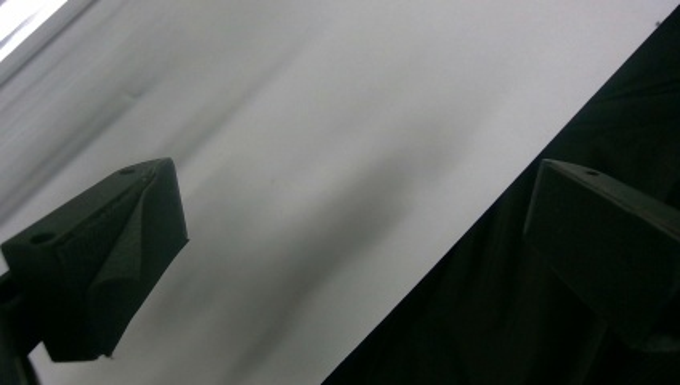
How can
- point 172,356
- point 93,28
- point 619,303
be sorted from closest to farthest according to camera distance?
1. point 619,303
2. point 93,28
3. point 172,356

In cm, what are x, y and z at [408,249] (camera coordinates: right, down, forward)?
(2.5, 2.1, 13.0)

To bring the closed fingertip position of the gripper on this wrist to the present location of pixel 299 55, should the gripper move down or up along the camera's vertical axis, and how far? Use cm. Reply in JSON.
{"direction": "up", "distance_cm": 3.8}

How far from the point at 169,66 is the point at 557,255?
0.113m

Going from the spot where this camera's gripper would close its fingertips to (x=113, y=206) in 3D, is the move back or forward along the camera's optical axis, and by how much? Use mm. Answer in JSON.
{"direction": "back", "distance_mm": 46}

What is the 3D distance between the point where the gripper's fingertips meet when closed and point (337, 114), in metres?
0.022

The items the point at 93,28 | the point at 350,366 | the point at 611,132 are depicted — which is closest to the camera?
the point at 93,28

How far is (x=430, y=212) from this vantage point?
0.130 metres

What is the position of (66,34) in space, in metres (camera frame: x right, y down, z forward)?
(-0.072, -0.041, 0.090)

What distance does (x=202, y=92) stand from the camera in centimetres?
10.2

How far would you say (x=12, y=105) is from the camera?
3.54 inches

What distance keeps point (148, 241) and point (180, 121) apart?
0.043 metres

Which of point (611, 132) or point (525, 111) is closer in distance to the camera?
point (525, 111)

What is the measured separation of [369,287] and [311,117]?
6.5 cm

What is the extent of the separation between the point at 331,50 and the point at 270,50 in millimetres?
19

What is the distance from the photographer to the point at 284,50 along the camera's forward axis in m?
0.106

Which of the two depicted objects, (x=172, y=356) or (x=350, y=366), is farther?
(x=350, y=366)

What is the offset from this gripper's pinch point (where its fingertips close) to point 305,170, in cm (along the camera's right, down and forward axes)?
(-1.6, -0.3, 0.7)

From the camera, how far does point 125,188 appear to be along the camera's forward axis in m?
0.067

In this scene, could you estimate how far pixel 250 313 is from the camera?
0.388ft

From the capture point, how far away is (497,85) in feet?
0.419

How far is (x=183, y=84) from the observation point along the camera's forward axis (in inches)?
3.93

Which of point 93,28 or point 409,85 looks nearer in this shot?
point 93,28

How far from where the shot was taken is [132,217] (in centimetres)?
6.7

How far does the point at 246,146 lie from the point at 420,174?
6.1 cm

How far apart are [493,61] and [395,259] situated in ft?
0.263

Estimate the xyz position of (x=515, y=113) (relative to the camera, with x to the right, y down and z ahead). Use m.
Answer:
(0.067, -0.030, 0.132)
